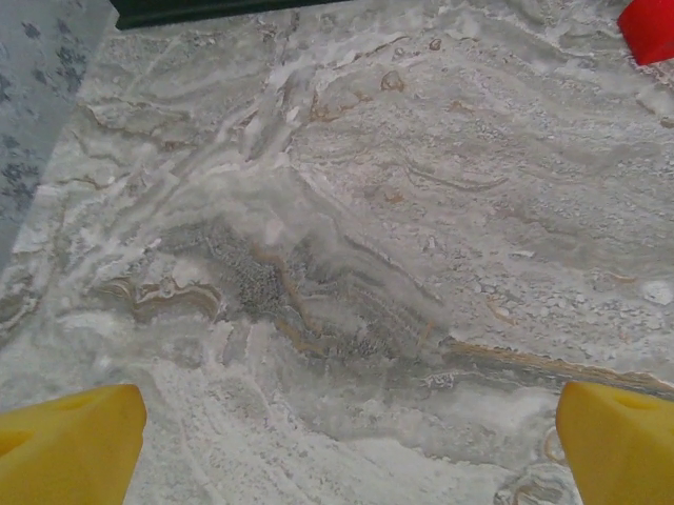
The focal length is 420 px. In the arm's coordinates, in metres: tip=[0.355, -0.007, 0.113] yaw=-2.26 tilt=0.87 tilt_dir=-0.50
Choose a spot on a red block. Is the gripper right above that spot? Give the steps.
Red block: pixel (647, 20)
Going straight down, the gripper lands at: (396, 419)
Error right in the picture ≈ 0.133 m
Error up in the picture ≈ 0.178 m
Picture right, in the arm's axes = (cos(yaw), sin(yaw)) = (cos(-2.26), sin(-2.26)) = (-0.636, -0.772)
Picture up, in the arm's axes = (-sin(yaw), cos(yaw)) = (0.772, -0.636)
Move = error right × picture right + error up × picture up = 0.133 × (-0.636, -0.772) + 0.178 × (0.772, -0.636) = (0.053, -0.216) m
New position = tip + move = (0.355, -0.007) + (0.053, -0.216) = (0.408, -0.223) m
Length of the move = √(0.053² + (-0.216)²) = 0.222 m
Lined up (within 0.02 m)? 0.222 ≥ 0.02, so no
